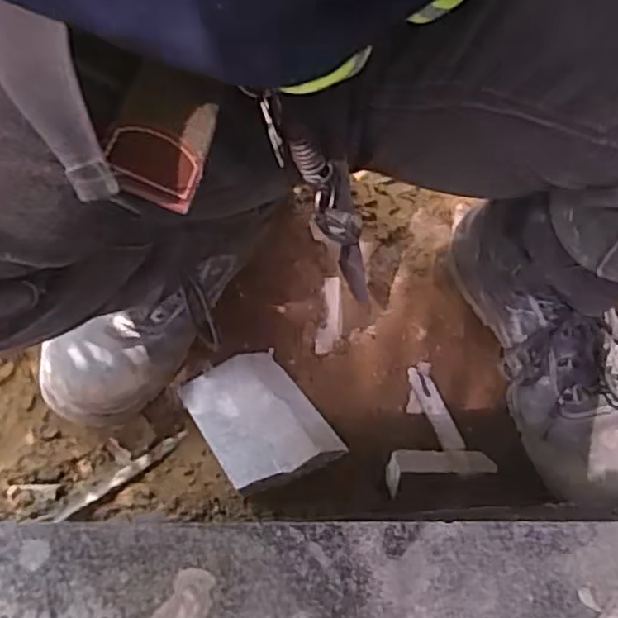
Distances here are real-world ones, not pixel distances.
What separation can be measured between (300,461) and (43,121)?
0.320 metres

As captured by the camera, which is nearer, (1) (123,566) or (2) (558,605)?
(2) (558,605)

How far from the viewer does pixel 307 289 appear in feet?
2.007

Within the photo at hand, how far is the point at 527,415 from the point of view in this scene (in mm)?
478

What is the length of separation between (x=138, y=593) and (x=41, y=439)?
0.322m

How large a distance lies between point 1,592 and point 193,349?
0.317m

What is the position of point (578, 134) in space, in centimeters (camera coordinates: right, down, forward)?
(8.2, -5.2, 19.0)

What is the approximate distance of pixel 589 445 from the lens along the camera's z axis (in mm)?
440

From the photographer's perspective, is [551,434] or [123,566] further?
[551,434]

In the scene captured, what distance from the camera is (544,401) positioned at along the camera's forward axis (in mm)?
467

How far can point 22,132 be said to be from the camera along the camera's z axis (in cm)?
22.1

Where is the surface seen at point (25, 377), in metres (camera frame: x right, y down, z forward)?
(-0.250, 0.066, 0.599)

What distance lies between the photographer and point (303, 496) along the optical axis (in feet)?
1.587

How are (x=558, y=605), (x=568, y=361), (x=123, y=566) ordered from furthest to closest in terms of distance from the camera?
(x=568, y=361) > (x=123, y=566) > (x=558, y=605)

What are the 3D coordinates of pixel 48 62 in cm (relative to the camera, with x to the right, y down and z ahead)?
(-7.5, -7.1, 20.7)

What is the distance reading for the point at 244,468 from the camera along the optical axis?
1.577 feet

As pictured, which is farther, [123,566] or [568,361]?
[568,361]

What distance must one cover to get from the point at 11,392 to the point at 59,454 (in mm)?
79

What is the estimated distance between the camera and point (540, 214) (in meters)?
0.364

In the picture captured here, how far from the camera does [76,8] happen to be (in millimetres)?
199

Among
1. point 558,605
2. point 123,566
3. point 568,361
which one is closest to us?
point 558,605

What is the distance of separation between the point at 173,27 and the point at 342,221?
22.1cm

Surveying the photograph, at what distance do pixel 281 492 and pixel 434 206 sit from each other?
33.4 cm
